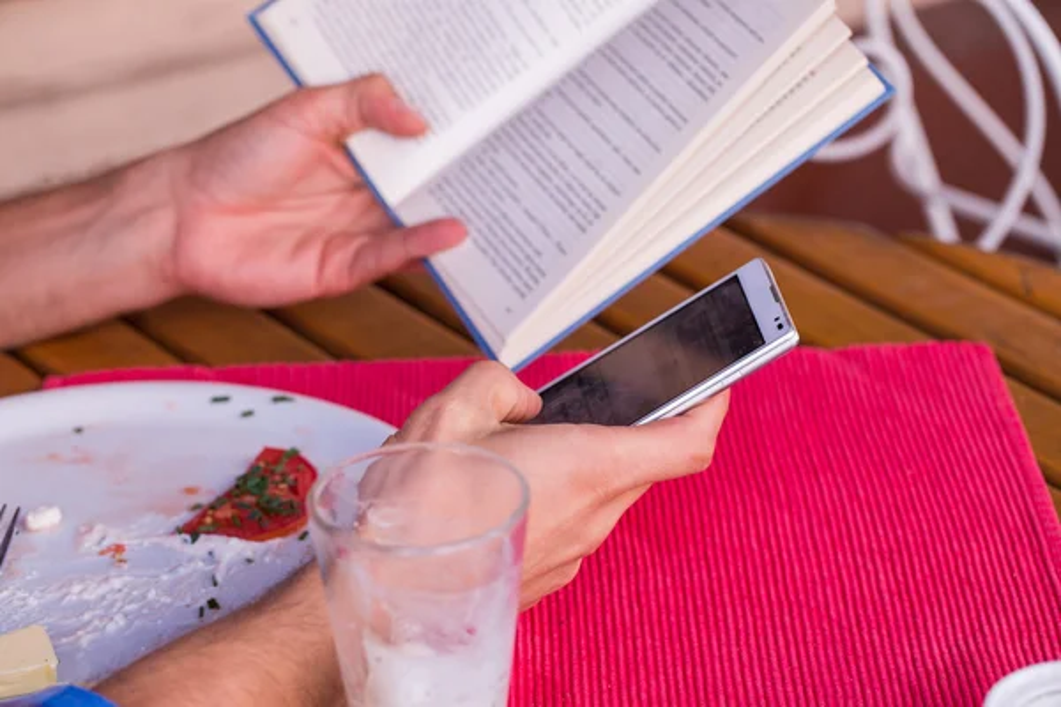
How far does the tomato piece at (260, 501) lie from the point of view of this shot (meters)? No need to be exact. 0.75 meters
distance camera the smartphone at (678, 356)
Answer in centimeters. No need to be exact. 75 centimeters
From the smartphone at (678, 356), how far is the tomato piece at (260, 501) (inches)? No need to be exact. 6 inches
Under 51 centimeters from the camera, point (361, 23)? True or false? false
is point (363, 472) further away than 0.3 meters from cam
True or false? true
